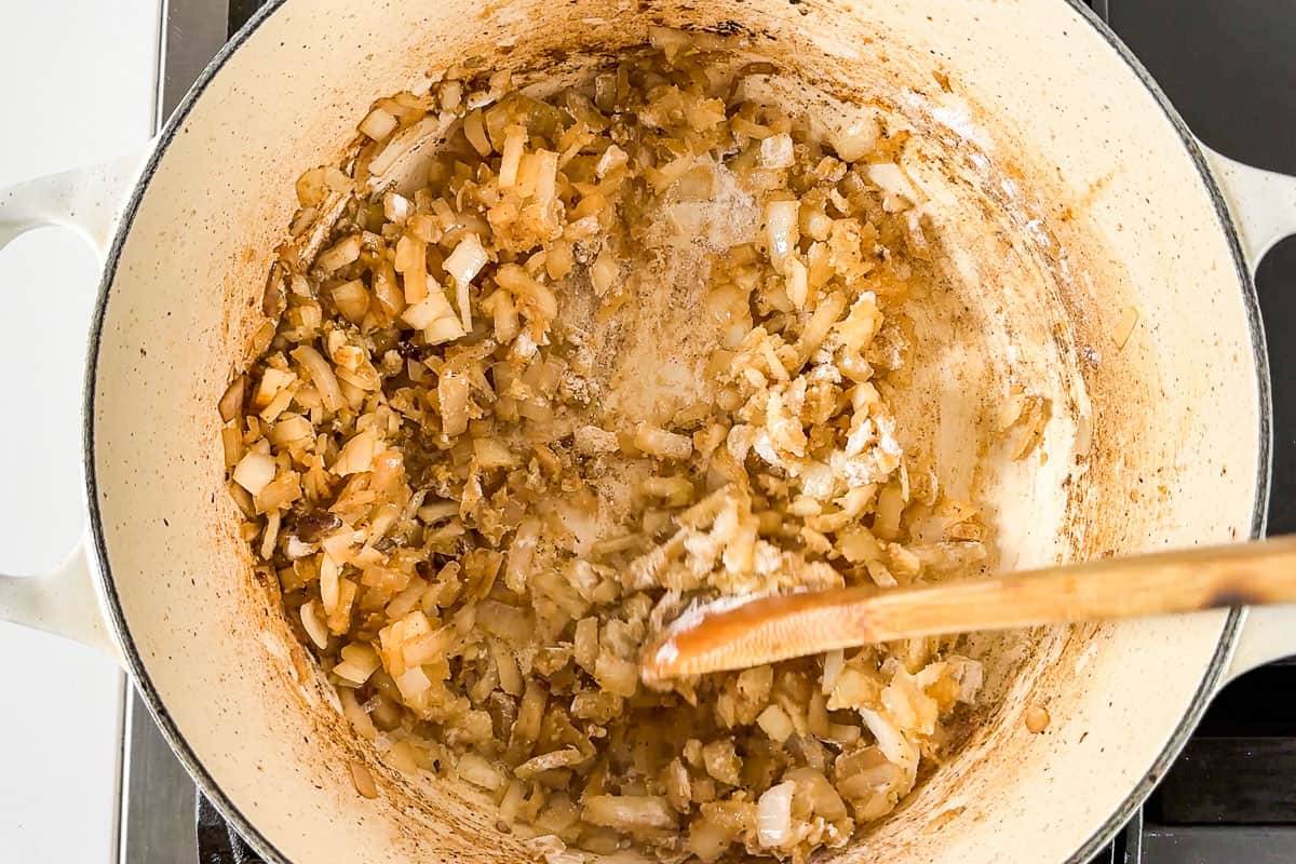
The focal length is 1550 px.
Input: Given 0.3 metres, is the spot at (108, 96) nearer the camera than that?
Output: no
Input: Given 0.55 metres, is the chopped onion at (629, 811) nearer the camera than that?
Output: yes
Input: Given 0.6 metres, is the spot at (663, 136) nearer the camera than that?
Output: yes
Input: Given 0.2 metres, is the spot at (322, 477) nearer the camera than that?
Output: no
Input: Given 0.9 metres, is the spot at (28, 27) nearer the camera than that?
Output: yes
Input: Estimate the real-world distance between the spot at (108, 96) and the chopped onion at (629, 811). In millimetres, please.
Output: 226 millimetres
